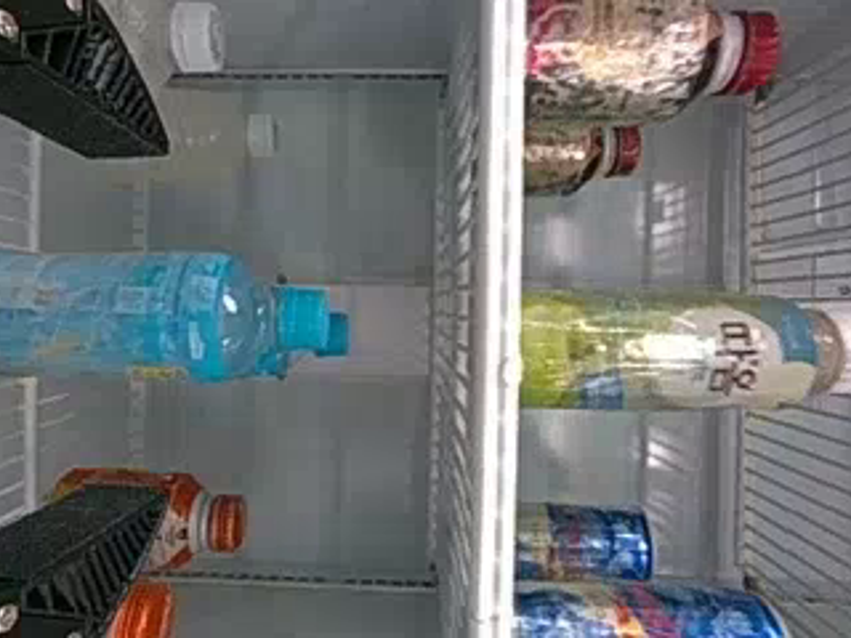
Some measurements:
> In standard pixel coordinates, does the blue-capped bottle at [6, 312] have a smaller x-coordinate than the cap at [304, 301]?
yes
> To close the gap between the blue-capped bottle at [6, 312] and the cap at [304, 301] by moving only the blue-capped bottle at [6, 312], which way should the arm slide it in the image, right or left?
right
